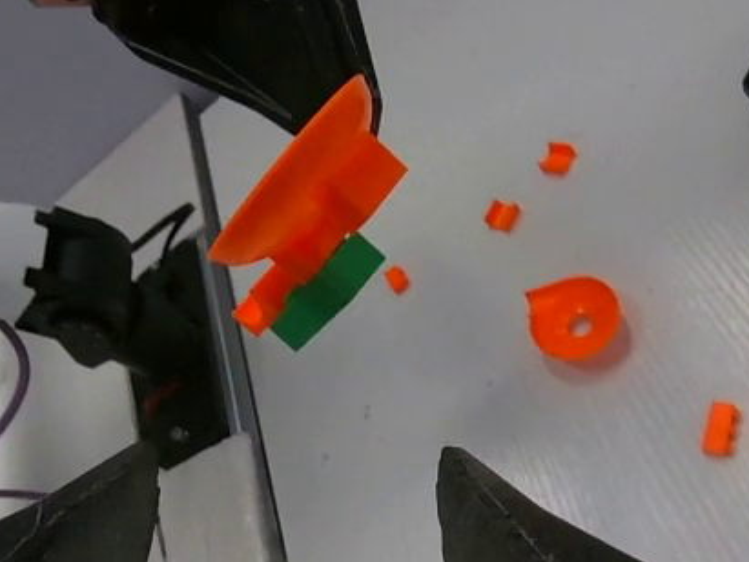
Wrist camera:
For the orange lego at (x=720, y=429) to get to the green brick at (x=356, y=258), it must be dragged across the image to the left.
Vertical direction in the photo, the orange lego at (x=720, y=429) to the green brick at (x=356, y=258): up.
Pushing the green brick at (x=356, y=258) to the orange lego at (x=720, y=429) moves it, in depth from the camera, farther
